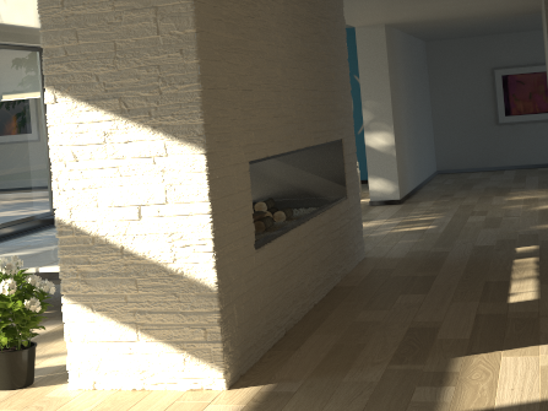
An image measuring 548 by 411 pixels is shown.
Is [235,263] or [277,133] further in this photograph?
[277,133]

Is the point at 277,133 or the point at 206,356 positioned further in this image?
the point at 277,133

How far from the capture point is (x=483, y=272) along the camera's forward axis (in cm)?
699

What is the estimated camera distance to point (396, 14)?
420 inches

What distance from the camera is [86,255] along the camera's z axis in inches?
179

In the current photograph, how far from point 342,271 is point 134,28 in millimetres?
3138

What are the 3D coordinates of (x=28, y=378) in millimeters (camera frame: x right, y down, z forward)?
(-1061, 750, 4707)

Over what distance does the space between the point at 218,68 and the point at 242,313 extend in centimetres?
106

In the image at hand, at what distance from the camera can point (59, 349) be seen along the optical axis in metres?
5.48

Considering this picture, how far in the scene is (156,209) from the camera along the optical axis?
4.45 meters

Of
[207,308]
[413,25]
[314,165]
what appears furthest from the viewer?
[413,25]

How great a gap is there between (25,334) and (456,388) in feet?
5.92

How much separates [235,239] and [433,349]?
1.02 m

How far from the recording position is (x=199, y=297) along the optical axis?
14.6 ft

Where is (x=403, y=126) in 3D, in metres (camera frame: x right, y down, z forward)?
(1.49, -0.92, 12.83)

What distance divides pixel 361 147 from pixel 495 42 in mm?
2554

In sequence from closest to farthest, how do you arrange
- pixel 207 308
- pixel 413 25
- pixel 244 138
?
pixel 207 308
pixel 244 138
pixel 413 25

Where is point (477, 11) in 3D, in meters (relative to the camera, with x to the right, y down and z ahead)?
(2.07, -1.99, 11.30)

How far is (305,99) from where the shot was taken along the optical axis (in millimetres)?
6355

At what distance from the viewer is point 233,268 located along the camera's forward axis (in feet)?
15.3

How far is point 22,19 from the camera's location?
1168 centimetres

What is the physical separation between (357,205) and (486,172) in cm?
845

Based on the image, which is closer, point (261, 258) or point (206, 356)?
point (206, 356)
